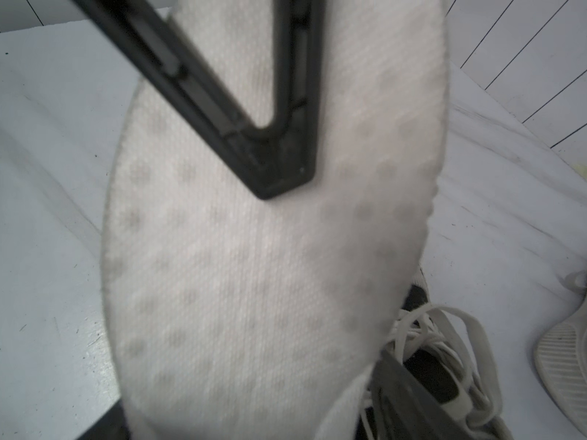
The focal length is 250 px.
| farther object (the insole at x=255, y=267 | point x=61, y=122) | Point x=61, y=122. |
| point x=45, y=196 depth | 0.23 meters. |
| farther item, point x=520, y=265 vs point x=232, y=44 | Point x=520, y=265. |
| point x=45, y=196 to point x=281, y=272 dist | 0.31 meters. |
| point x=281, y=272 depth value | 0.06 meters. |
| farther target (point x=543, y=361, point x=370, y=409) | Point x=543, y=361. |
